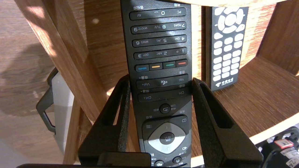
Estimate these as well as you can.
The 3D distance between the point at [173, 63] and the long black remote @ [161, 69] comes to 0.9 centimeters.
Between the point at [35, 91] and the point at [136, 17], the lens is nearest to the point at [136, 17].
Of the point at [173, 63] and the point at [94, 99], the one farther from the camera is the point at [94, 99].
